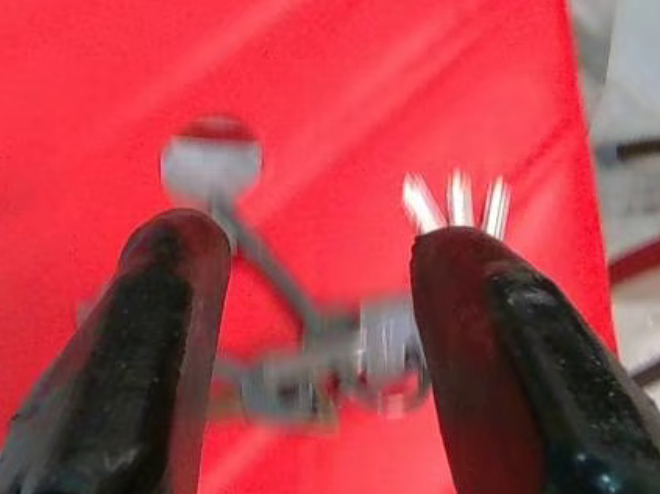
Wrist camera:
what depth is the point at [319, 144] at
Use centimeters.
19.7 cm

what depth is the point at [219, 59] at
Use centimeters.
19.7 cm

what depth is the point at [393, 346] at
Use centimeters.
17.6 cm

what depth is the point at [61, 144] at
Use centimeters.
17.9 cm

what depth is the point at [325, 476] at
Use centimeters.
16.8 cm

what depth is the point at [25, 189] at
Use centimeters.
17.3 cm

